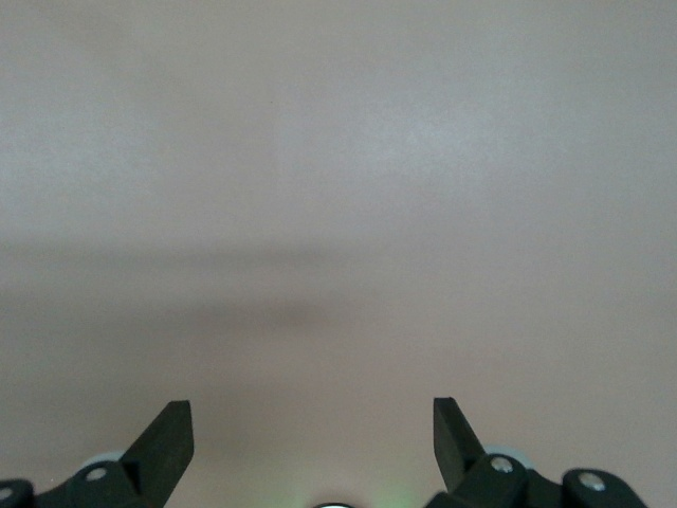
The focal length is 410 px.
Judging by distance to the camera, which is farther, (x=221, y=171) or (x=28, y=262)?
(x=28, y=262)

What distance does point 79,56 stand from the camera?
23.88 inches

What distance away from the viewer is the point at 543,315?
0.628m

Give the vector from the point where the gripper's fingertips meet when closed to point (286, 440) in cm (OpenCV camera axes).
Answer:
(-8.2, 25.1, 52.1)

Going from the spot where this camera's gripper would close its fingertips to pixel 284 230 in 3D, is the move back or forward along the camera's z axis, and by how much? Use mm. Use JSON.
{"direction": "forward", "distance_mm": 466}

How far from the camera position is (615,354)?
2.069 feet

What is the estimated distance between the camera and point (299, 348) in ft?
2.160

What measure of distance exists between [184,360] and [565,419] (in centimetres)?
62.6

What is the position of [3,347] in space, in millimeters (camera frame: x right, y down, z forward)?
(-572, 156, 688)

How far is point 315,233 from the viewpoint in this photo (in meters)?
0.628

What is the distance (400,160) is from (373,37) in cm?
17.7

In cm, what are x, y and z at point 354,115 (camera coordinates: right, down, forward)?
(2.0, -20.4, 59.8)

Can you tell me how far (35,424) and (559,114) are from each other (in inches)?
38.95

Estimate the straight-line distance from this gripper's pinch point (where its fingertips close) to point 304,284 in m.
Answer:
0.480

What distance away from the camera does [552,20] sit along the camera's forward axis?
0.563 metres

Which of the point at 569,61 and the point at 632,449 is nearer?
the point at 569,61

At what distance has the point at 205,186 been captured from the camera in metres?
0.626

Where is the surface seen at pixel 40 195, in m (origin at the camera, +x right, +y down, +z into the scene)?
(-0.477, -0.096, 0.643)

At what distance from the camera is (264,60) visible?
593 mm

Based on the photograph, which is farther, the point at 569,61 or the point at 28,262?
the point at 28,262

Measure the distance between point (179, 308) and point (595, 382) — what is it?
672mm

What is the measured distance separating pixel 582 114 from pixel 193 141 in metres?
0.571

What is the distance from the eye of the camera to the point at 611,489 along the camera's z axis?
9.4cm

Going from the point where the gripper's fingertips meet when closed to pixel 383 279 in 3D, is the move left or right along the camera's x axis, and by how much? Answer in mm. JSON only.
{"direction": "right", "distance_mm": 76}

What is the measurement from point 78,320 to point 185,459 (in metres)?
0.641
